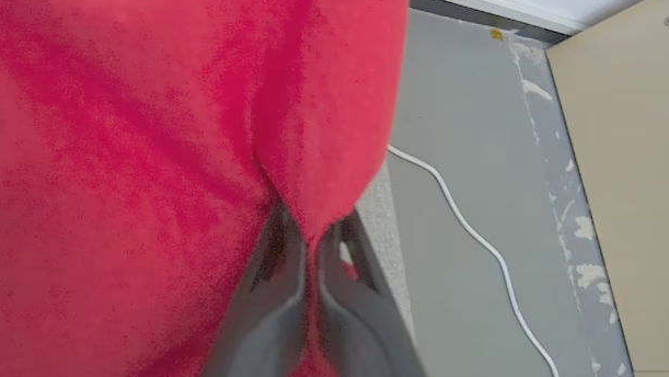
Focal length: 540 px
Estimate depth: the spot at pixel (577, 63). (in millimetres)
Around 937 mm
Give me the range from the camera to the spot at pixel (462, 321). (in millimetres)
Around 699 mm
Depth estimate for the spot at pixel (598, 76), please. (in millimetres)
Around 907 mm
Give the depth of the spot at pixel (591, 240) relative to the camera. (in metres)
Around 0.910 m
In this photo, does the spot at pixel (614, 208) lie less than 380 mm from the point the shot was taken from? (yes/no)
No
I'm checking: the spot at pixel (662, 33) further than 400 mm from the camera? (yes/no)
Yes
